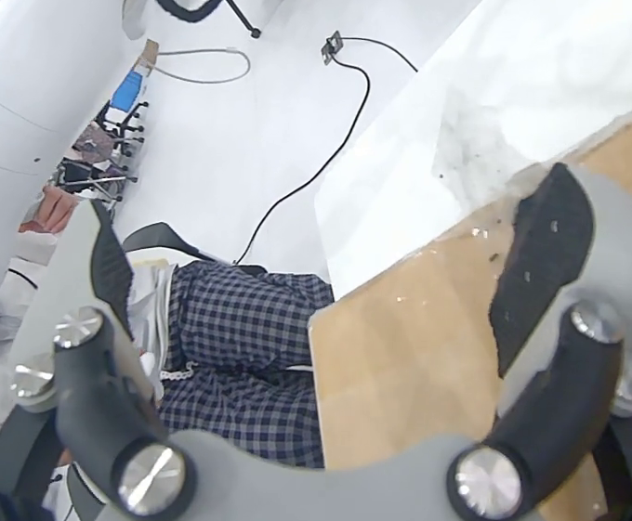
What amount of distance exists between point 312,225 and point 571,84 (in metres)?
1.280

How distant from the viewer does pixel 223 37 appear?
2603 millimetres

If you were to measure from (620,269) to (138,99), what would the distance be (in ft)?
14.349

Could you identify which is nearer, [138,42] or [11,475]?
[11,475]

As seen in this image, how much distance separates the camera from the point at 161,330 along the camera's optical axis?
837 mm

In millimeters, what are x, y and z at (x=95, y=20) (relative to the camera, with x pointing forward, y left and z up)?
(245, 133, 140)

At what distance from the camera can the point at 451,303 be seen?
0.149 m

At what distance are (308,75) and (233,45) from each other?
3.267 ft

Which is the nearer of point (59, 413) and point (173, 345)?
point (59, 413)

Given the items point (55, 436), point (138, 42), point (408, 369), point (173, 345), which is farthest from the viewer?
point (173, 345)

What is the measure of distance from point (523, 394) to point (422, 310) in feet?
0.292

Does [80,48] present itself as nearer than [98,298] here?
No

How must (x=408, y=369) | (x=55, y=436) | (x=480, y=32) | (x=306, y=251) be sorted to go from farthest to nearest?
(x=306, y=251)
(x=480, y=32)
(x=408, y=369)
(x=55, y=436)

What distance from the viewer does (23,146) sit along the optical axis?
289 mm

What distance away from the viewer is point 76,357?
0.264 ft

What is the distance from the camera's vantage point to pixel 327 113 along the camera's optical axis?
1577mm

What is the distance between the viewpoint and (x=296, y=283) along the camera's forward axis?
2.607 feet

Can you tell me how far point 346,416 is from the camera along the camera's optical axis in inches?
7.51

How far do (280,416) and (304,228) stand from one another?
36.51 inches

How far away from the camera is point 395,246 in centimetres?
40.0

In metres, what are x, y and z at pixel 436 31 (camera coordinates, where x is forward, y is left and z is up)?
(1.190, -0.346, 0.667)

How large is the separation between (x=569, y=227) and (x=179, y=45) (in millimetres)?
3836

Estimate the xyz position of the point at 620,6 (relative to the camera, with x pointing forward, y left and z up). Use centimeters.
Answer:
(24.4, -19.5, 15.9)
